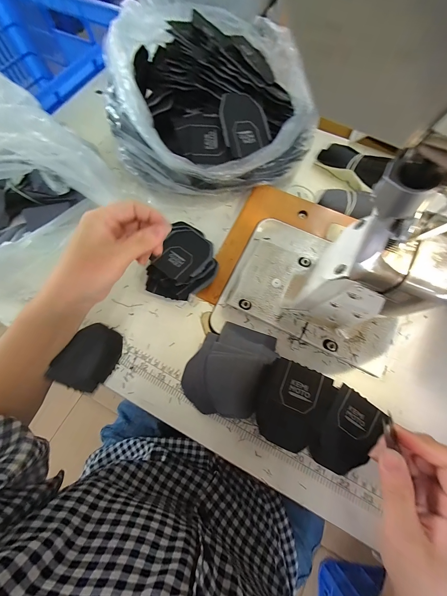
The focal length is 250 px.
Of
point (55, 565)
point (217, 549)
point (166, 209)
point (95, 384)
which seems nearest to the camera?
point (55, 565)

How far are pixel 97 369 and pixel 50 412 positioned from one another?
2.789ft

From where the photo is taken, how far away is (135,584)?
0.558ft

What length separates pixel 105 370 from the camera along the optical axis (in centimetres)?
29.8

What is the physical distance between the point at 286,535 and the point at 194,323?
1.117 feet

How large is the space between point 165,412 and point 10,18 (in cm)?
109.8

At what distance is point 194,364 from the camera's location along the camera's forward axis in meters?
0.30

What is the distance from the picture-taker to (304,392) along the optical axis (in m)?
0.25

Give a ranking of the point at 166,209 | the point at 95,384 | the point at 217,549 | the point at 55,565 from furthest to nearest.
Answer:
the point at 166,209, the point at 95,384, the point at 217,549, the point at 55,565

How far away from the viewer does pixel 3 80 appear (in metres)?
0.42

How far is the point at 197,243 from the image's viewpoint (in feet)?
1.09

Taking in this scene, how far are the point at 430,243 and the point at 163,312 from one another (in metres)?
0.28

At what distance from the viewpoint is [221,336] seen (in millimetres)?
310

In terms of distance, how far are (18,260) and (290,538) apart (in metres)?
0.54

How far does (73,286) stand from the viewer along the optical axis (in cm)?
21.4

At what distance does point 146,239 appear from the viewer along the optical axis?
0.760 feet

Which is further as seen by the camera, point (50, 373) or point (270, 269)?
point (270, 269)

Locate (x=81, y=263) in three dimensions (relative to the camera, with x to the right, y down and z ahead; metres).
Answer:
(-0.121, -0.030, 0.214)

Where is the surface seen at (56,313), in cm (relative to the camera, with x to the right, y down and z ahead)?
(-14.9, 1.4, 22.2)

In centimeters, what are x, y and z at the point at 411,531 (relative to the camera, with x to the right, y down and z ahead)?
(12.7, 15.8, 17.1)

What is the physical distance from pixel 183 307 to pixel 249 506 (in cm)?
28.9

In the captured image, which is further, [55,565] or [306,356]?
[306,356]

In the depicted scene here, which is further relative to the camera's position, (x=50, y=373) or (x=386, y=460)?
(x=50, y=373)
